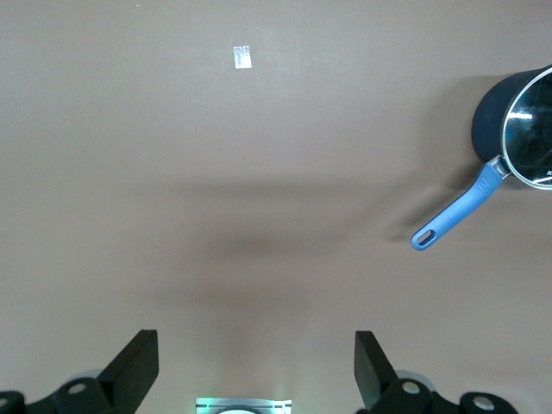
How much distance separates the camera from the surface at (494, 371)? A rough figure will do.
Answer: The distance between the lens and the surface at (494, 371) is 66 centimetres.
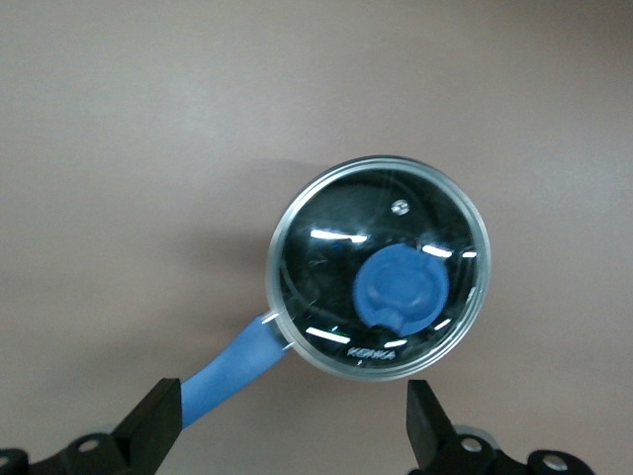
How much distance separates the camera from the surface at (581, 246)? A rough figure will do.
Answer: The distance between the lens and the surface at (581, 246) is 40 centimetres.
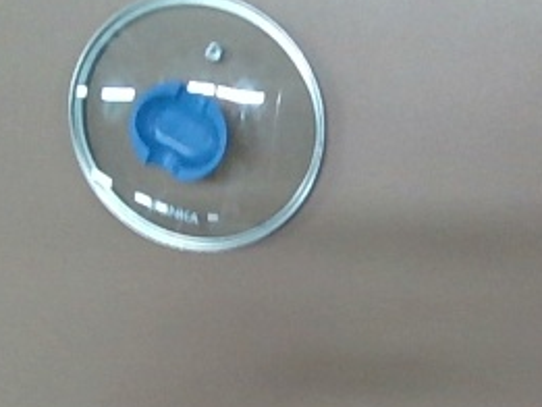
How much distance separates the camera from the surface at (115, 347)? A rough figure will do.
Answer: The distance between the lens and the surface at (115, 347) is 62 centimetres.
